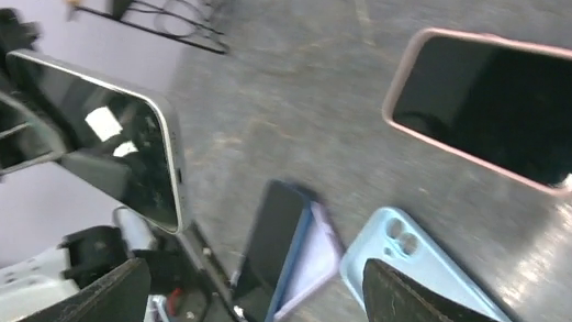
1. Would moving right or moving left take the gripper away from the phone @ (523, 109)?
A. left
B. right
A
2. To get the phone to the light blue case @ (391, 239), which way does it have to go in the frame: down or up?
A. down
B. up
A
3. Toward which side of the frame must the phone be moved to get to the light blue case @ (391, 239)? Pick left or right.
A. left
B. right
A
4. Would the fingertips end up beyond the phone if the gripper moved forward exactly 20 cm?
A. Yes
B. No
A
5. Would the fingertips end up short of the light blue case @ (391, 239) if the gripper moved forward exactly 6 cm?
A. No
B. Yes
B
